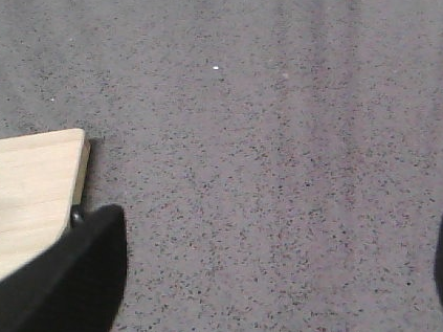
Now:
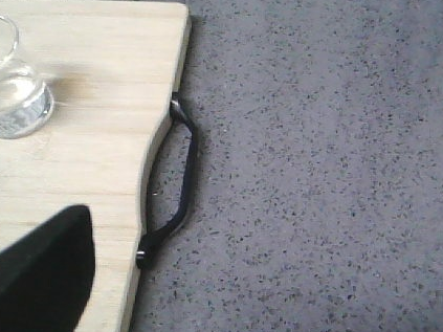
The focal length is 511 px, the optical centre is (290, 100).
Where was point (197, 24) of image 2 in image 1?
[96, 145]
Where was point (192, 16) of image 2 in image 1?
[91, 139]
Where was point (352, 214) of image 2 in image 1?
[254, 279]
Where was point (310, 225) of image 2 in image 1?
[216, 299]
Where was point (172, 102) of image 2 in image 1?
[72, 214]
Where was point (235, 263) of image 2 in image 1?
out of view
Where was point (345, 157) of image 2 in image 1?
[243, 231]
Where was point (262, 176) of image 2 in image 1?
[166, 265]
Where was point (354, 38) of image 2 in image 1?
[242, 129]
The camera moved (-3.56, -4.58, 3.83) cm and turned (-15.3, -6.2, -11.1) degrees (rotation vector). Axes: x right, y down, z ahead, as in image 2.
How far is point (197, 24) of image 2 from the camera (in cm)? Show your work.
Same point in image 1: (96, 145)
Lens distortion: small
With the camera's turn undone = (96, 145) rotated by (15.3, 6.2, 11.1) degrees = (162, -24)
Shift in y = -24 − 24 = -48 px
Pixels from centre = -24 − 100 = -124 px
Depth = (focal length × move down − pixels from centre × move ahead) ÷ shift = (511 × (-4.58) − (-124) × 3.83) ÷ (-48) = (-2340.38 − (-474.92)) ÷ (-48) = -1865.46 ÷ (-48) = 38.9 cm
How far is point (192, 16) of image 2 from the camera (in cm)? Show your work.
Same point in image 1: (91, 139)
Lens distortion: small
With the camera's turn undone = (91, 139) rotated by (15.3, 6.2, 11.1) degrees = (158, -31)
Shift in y = -31 − 16 = -47 px
Pixels from centre = -31 − 100 = -131 px
Depth = (focal length × move down − pixels from centre × move ahead) ÷ shift = (511 × (-4.58) − (-131) × 3.83) ÷ (-47) = (-2340.38 − (-501.73)) ÷ (-47) = -1838.65 ÷ (-47) = 39.1 cm
